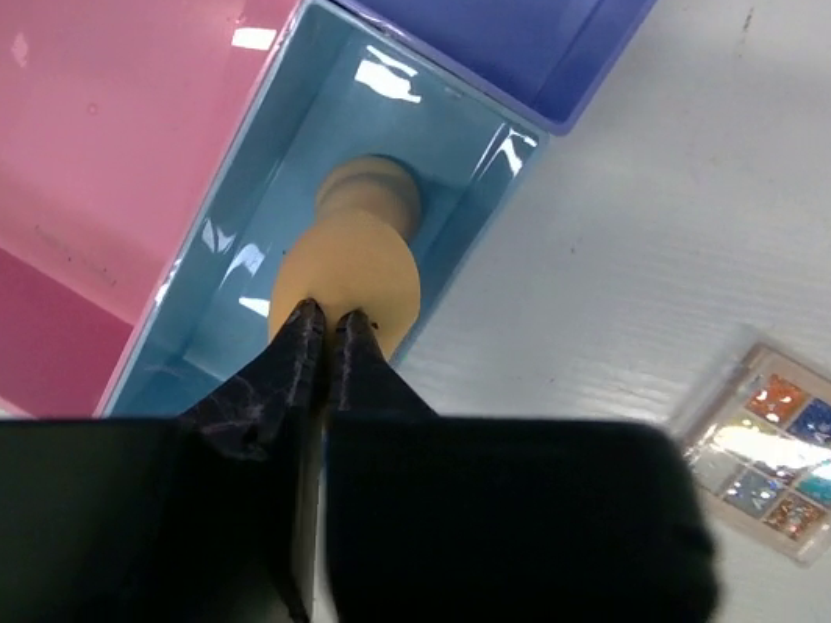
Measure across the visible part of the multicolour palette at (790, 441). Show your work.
True span ≈ 7.3 cm
Edge pixels: (742, 529), (825, 378)
Apparent span = √((825 - 742)² + (529 - 378)²) = 172 px
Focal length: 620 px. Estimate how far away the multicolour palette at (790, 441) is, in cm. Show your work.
Distance = focal length × true span / apparent span = 620 × 7.3 / 172 = 26.3 cm
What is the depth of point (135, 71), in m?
0.240
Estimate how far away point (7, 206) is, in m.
0.264
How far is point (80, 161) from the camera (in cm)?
25.4
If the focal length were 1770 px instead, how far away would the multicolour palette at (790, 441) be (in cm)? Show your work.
Distance = focal length × true span / apparent span = 1770 × 7.3 / 172 = 75.1 cm
